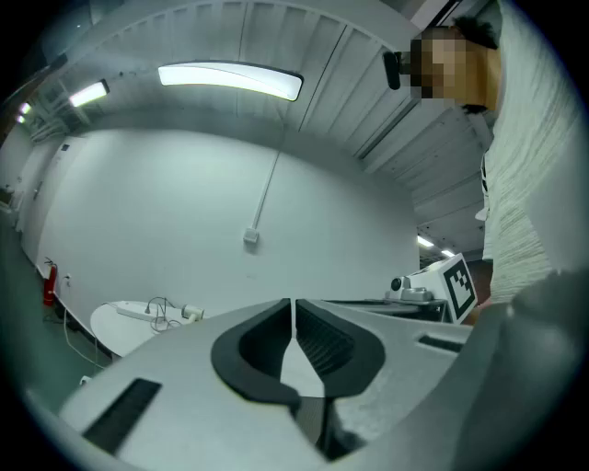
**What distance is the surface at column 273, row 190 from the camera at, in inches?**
41.2

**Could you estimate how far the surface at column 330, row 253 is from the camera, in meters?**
1.066

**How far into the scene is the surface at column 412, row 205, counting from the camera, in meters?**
1.684

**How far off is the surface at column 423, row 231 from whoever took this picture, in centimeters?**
213.6

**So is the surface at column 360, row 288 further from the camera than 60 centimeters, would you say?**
Yes

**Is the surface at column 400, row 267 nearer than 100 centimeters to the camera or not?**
No

